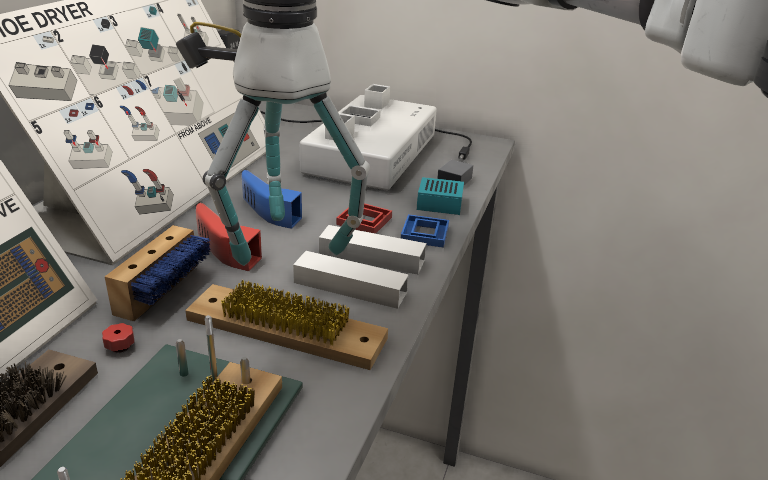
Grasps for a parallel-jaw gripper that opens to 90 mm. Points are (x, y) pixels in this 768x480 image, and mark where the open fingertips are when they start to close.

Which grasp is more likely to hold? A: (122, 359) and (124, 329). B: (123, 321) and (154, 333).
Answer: A

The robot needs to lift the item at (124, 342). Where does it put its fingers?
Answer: [[92, 350], [145, 338]]

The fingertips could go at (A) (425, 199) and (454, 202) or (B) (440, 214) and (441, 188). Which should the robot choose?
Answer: B

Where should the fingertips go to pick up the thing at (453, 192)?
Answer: [[411, 197], [468, 204]]

